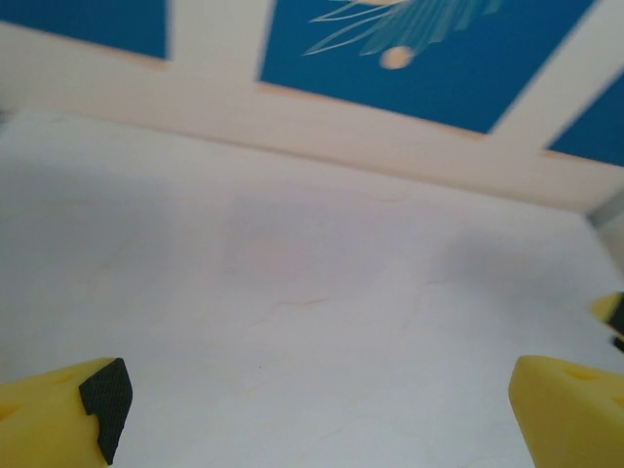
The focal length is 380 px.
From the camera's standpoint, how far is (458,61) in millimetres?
561

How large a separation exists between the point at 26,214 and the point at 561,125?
834mm

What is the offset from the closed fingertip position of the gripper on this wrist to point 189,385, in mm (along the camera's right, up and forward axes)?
(-135, -130, 319)

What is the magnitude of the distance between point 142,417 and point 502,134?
0.691 m

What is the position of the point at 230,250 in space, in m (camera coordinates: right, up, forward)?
(-0.113, -0.023, 0.530)

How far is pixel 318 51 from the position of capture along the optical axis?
1.760 ft

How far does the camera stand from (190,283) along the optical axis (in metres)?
0.483

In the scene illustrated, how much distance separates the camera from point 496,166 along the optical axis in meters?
0.739

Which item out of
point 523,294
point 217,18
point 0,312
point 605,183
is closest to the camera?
point 0,312

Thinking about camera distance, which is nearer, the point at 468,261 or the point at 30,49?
the point at 30,49

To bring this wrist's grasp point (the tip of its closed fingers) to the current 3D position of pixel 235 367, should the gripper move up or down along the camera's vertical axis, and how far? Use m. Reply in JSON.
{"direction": "down", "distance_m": 0.118}

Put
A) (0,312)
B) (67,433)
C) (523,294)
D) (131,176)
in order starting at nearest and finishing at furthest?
1. (67,433)
2. (0,312)
3. (131,176)
4. (523,294)

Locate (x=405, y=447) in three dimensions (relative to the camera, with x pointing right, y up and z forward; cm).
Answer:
(10.7, -24.7, 43.9)

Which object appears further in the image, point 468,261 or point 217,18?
point 468,261

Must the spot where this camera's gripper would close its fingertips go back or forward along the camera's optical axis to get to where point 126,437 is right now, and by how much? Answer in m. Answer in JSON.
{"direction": "forward", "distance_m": 0.275}

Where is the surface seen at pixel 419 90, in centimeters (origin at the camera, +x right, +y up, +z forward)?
(16.8, 22.4, 59.7)

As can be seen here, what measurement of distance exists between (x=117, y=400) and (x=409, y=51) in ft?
1.888

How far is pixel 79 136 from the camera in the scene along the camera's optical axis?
1.874ft

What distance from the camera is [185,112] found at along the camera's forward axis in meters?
0.604

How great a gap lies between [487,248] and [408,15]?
410 mm

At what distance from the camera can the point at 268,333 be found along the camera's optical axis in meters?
0.473

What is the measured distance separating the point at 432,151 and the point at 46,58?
0.618 metres

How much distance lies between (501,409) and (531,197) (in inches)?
19.50

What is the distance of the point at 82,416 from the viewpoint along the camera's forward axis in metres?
0.078

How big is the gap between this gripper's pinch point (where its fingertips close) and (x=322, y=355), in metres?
0.401

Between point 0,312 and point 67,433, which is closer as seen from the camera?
point 67,433

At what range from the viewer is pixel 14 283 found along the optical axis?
1.385 feet
